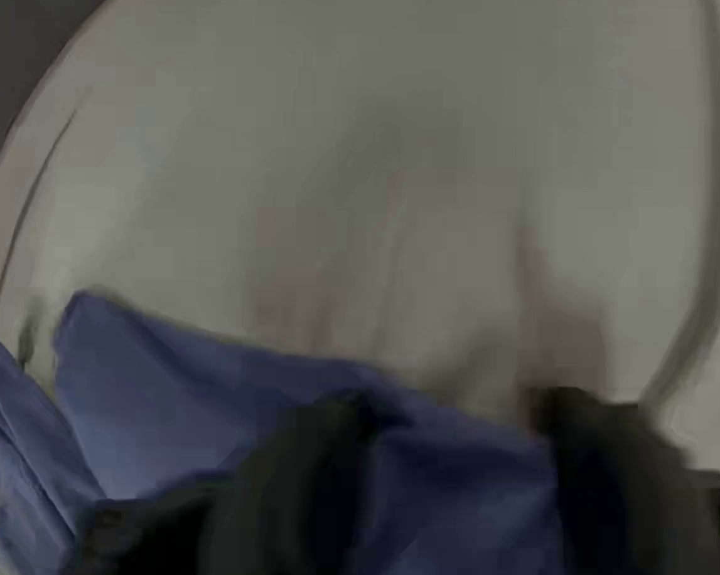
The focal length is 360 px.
depth of the spot at (x=580, y=383):
8.8 centimeters.
the spot at (x=607, y=198) depth (from camera):
9.5 centimeters.
the spot at (x=445, y=200) camera distance:
11.5 centimeters.
the spot at (x=364, y=236) depth estimate:
12.2 centimeters.
